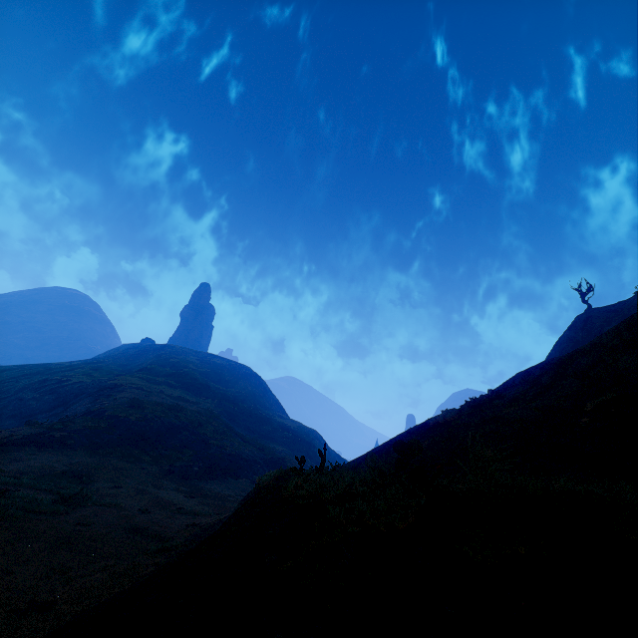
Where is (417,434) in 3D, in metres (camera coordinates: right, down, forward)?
(2.80, 3.29, 9.11)

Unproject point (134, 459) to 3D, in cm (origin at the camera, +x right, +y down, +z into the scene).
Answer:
(-1400, 1061, 2416)

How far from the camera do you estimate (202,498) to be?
63.1 ft

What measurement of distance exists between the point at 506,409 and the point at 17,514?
14.1 m

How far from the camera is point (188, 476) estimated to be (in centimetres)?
2602

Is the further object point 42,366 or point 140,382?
point 42,366

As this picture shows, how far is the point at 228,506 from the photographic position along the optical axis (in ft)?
59.3

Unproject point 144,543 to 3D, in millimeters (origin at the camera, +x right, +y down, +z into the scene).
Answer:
(-5034, 6469, 9180)

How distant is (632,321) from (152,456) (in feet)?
99.1

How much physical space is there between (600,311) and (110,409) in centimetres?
4757

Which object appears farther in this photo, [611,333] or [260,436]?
[260,436]

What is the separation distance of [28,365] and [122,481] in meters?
64.4

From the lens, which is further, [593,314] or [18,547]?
[593,314]

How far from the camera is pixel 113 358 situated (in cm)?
7156

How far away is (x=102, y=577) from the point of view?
6.04 metres

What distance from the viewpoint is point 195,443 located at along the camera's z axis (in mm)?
31609

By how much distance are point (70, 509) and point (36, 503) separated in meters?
1.03

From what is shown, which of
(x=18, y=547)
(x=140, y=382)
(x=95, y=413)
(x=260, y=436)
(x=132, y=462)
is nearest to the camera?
(x=18, y=547)

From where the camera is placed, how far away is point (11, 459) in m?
19.3

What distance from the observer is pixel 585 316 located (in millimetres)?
30562

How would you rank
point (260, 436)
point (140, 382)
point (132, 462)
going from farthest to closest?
point (260, 436)
point (140, 382)
point (132, 462)

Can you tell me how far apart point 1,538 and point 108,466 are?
15.4 m

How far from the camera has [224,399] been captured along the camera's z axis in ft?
195
